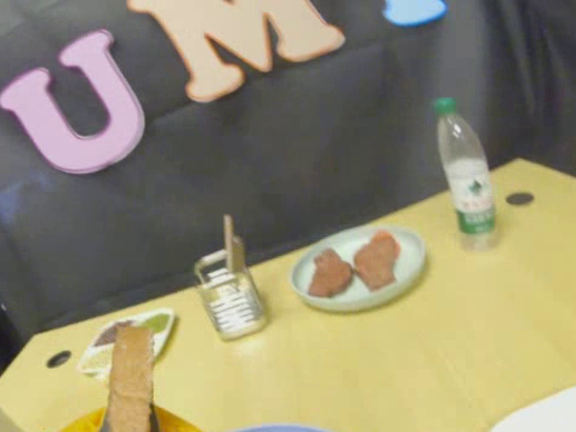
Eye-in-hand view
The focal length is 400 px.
Check whether the point at 303,365 lies at a greater depth than the point at 231,130. Answer yes or no.
no

I want to know how far the point at 427,352 is from the camera. [centimeters]
39.9cm

Is the point at 160,363 at a shallower depth than the point at 12,149? Answer yes or no.
yes

From the camera's point of view, which is nearer: the point at 182,391 or the point at 233,193?
the point at 182,391

I need the actual distance from the point at 427,352 to the point at 303,365, not the on-screen one. [centimeters]
14.9cm

What's the straight distance from the point at 182,391 over to the point at 231,130? [centimeters]
59.1cm

